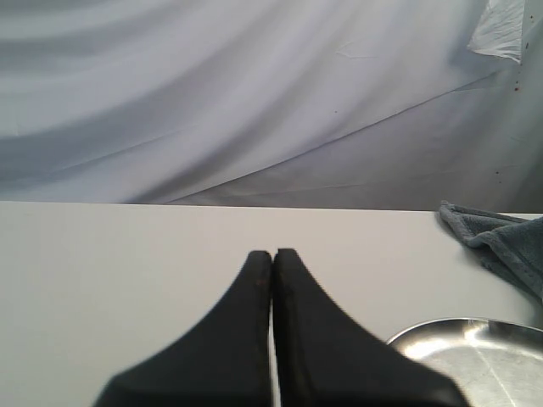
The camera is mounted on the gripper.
Input: I'd like the distance from the camera to point (520,280).
Output: 30.6 cm.
Input: How far back from the lens is point (113,177)?
Output: 73.9 cm.
Input: How far apart, point to point, are point (233,347) and point (113,177)?
Output: 72.5 cm.
Input: In the actual world, point (520,280) is how far from point (489,316)?
Output: 4.7 cm.
Input: i need the depth for point (166,44)
Output: 65.0 cm.
